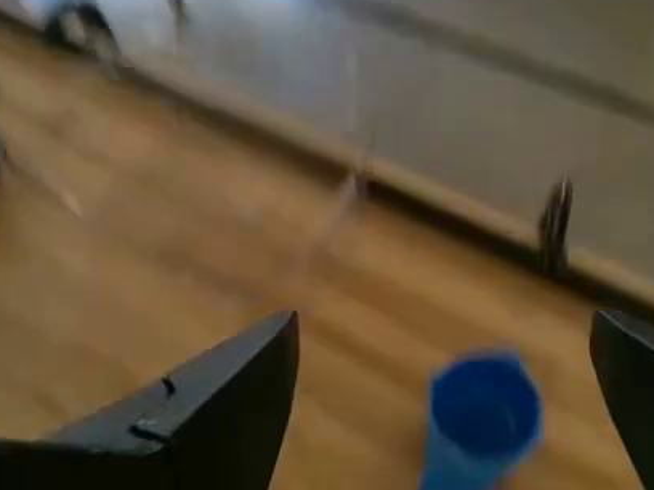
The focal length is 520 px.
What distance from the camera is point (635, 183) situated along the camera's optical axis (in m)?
1.449

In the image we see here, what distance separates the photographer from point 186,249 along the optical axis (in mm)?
477

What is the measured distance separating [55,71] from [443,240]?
0.473 m

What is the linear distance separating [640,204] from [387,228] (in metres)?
1.278

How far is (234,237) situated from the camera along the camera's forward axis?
1.569 feet

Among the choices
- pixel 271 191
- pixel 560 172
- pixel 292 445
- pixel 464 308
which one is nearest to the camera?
pixel 292 445

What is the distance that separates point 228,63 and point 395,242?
156.8cm

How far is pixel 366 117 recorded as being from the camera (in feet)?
5.496

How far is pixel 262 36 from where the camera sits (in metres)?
1.913

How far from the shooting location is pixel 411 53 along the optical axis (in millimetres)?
1824

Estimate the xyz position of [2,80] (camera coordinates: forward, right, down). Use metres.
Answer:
(0.617, -0.350, -0.179)

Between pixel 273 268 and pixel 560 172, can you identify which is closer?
pixel 273 268

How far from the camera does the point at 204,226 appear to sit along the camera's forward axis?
1.603 feet

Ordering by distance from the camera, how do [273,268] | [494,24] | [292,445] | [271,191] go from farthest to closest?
[494,24]
[271,191]
[273,268]
[292,445]

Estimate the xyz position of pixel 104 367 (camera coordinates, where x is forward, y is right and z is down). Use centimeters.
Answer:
(42.6, -16.8, 9.4)

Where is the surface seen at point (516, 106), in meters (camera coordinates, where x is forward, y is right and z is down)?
(1.654, 0.629, -0.460)

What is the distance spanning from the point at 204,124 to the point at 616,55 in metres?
1.758

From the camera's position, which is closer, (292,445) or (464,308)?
(292,445)

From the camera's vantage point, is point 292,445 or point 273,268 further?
point 273,268

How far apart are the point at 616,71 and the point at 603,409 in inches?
68.24

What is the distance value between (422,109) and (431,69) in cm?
19.7

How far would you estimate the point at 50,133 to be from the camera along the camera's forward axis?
1.860ft

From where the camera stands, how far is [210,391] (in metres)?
0.071
